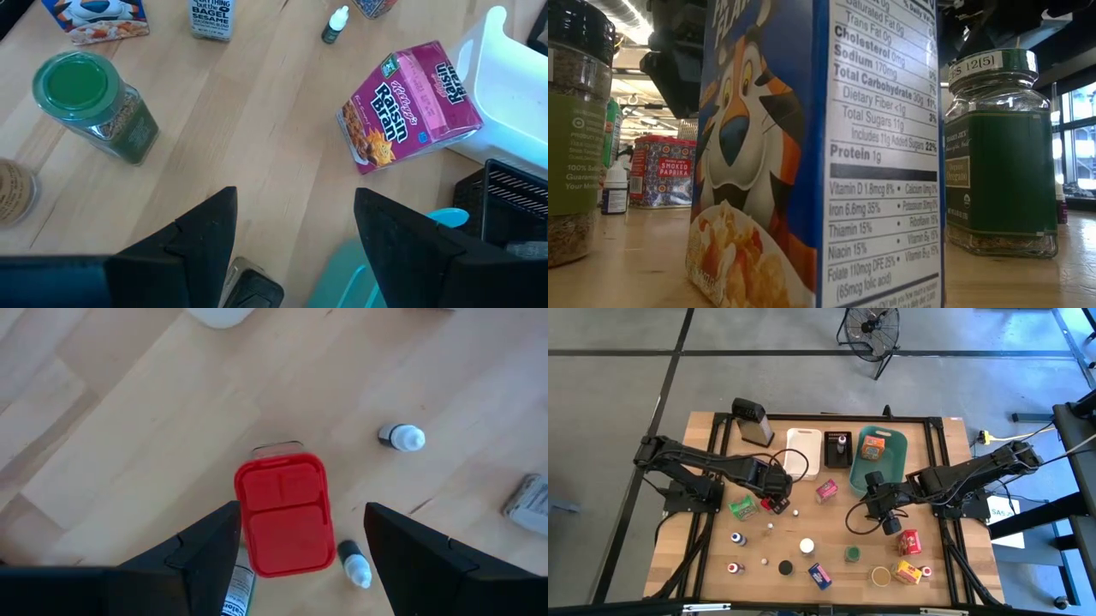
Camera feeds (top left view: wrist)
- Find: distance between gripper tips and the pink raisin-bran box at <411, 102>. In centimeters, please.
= 12.9
